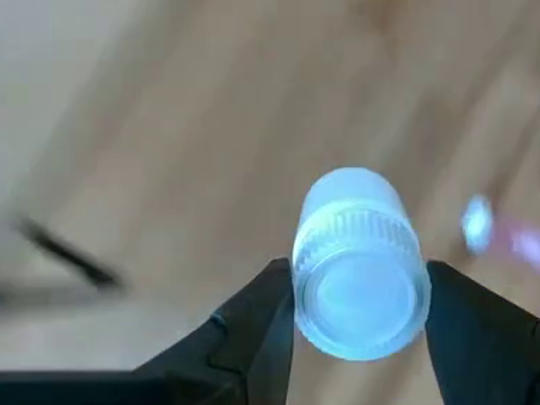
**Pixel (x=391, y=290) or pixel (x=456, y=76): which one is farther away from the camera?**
Pixel (x=456, y=76).

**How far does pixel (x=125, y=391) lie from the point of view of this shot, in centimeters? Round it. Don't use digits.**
Four centimetres.

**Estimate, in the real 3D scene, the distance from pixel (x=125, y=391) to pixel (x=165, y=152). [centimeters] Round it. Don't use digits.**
Thirty centimetres.

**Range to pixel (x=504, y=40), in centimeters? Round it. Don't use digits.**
Thirty-two centimetres.

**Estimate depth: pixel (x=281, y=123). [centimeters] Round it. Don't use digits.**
Thirty-three centimetres.

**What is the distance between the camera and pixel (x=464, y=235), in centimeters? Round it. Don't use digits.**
Thirty-one centimetres.

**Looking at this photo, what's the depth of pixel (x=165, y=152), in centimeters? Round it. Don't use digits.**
Thirty-three centimetres.

